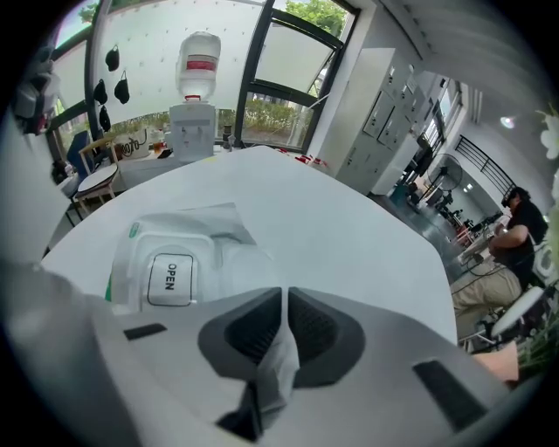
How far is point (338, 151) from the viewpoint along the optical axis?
1.248 metres

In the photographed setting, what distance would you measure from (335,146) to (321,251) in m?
1.468

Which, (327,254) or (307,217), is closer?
(327,254)

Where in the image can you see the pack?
(210, 235)

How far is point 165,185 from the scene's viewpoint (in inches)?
7.37

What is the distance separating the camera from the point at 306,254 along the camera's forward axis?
17.6cm

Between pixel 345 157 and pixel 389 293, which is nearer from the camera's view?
pixel 389 293

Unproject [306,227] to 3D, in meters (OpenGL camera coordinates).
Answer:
(0.036, -0.011, -0.212)

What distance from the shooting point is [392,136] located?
109.3cm

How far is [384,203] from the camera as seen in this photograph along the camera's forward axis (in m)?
1.870

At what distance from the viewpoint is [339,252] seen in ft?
0.635

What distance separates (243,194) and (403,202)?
11.283 feet

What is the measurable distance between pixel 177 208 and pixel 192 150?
0.950 m

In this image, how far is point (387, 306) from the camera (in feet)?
0.476

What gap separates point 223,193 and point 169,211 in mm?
90

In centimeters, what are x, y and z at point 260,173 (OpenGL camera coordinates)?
(-5.4, 11.1, -29.3)

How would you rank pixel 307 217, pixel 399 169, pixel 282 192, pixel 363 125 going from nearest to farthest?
pixel 307 217 → pixel 282 192 → pixel 363 125 → pixel 399 169

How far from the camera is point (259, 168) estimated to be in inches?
12.16

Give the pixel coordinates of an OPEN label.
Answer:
(170, 280)
